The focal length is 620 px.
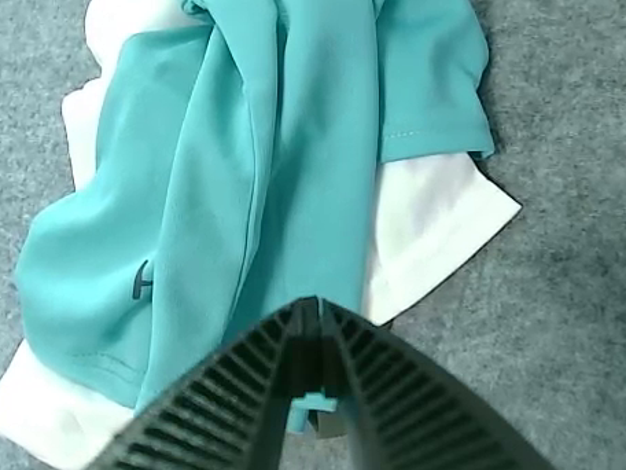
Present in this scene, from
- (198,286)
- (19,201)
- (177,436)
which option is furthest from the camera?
(19,201)

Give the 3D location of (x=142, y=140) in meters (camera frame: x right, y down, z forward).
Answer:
(-0.065, -0.036, 0.242)

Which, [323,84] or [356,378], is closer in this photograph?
[356,378]

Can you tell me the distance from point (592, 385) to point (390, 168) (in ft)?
0.375

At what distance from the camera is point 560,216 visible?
251 millimetres

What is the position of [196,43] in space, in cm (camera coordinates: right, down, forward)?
(-4.6, -7.7, 24.9)

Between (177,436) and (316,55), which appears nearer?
(177,436)

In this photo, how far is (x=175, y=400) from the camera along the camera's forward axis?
0.335 feet

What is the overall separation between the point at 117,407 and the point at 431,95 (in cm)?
18.6

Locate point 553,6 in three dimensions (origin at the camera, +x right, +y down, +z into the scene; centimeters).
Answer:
(10.9, -10.3, 27.1)

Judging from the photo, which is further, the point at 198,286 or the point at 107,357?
the point at 107,357

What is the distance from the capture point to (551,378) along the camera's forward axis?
239mm

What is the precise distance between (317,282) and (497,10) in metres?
0.152

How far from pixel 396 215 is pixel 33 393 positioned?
0.576ft

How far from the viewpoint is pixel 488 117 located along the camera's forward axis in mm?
269

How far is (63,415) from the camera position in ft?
0.910

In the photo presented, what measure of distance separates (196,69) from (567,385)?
0.622 ft

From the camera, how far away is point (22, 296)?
266mm

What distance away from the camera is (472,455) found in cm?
8.7

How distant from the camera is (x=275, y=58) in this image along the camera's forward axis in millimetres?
231

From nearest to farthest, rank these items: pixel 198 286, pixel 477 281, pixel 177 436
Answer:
pixel 177 436 → pixel 198 286 → pixel 477 281

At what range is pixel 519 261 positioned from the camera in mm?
253

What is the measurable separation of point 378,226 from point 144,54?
114mm
